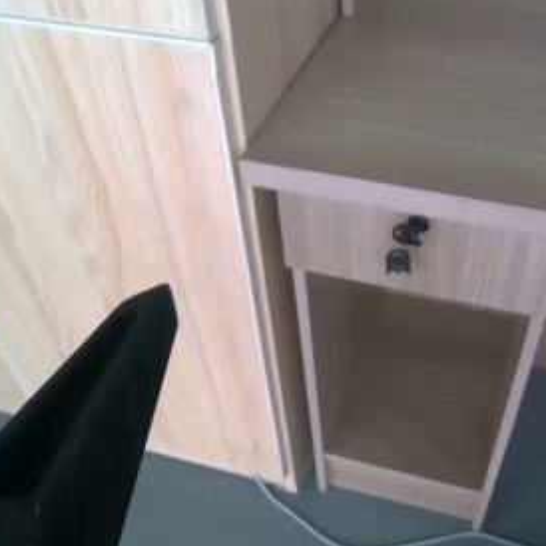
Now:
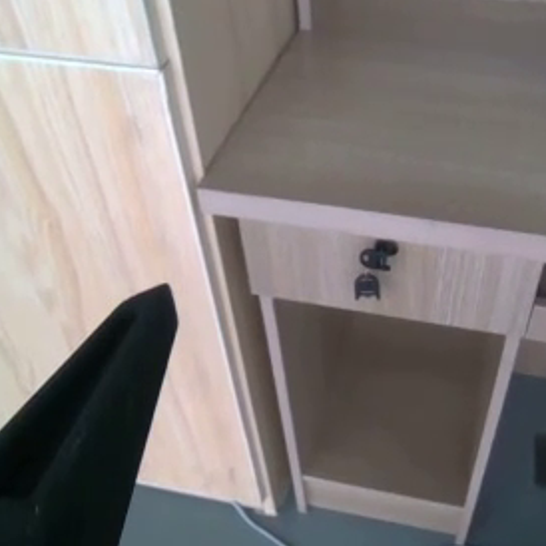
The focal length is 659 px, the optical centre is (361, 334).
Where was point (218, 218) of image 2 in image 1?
[257, 189]
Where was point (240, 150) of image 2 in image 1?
[281, 126]
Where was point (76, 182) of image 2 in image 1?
[125, 150]
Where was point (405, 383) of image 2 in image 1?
[428, 370]
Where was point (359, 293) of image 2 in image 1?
[390, 269]
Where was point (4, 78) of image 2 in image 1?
[65, 48]
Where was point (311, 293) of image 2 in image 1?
[343, 268]
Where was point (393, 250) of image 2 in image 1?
[425, 226]
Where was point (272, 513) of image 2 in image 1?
[293, 489]
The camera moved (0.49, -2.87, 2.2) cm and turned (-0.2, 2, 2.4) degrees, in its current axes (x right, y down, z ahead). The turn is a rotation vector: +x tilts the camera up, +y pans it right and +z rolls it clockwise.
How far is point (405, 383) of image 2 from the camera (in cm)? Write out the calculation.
In image 1: (428, 370)
Lens distortion: small
Corrected for the turn = (428, 370) rotated by (0.2, -2, -2.4) degrees = (406, 365)
Parallax in y = 365 - 383 = -18 px
Pixels from centre = 365 - 334 = 31 px
Depth = (focal length * move down - pixels from centre * move ahead) / parallax = (659 * (-2.87) - 31 * 2.2) / (-18) = (-1891.33 - 68.2) / (-18) = -1959.53 / (-18) = 108.9 cm
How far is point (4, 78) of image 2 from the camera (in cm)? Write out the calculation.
In image 1: (65, 48)
Lens distortion: small
Corrected for the turn = (65, 48) rotated by (0.2, -2, -2.4) degrees = (24, 54)
Parallax in y = 54 - 78 = -24 px
Pixels from centre = 54 - 334 = -280 px
Depth = (focal length * move down - pixels from centre * move ahead) / parallax = (659 * (-2.87) - (-280) * 2.2) / (-24) = (-1891.33 - (-616)) / (-24) = -1275.33 / (-24) = 53.1 cm
